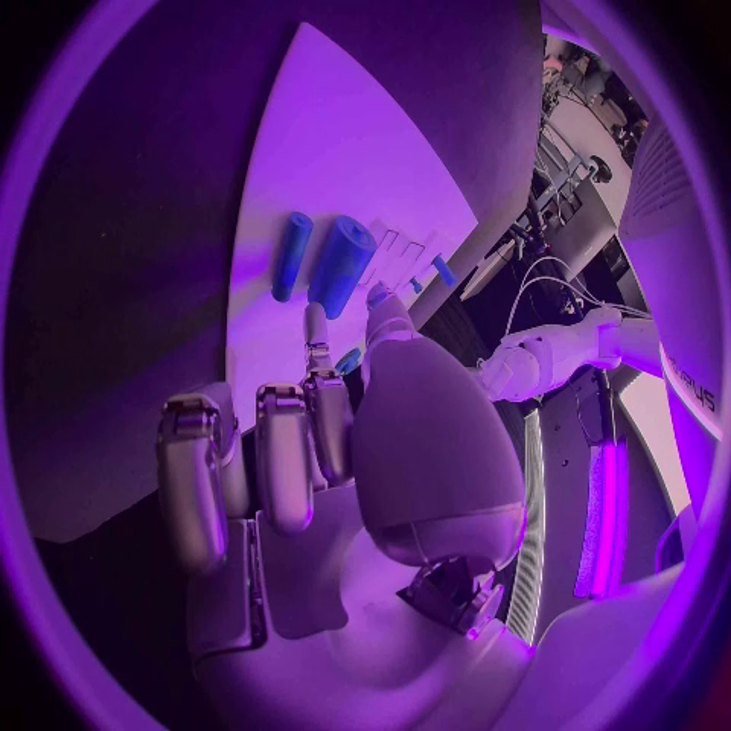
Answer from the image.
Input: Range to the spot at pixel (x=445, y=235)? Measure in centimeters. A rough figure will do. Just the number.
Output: 26
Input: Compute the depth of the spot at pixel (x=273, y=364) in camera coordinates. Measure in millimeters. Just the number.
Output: 223
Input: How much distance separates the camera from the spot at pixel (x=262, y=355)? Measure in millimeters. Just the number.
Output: 194
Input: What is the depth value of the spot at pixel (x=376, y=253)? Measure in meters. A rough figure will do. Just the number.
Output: 0.17
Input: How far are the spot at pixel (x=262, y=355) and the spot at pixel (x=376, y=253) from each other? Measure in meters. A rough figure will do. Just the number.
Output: 0.14
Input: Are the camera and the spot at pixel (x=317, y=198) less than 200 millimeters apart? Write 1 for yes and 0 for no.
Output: 1
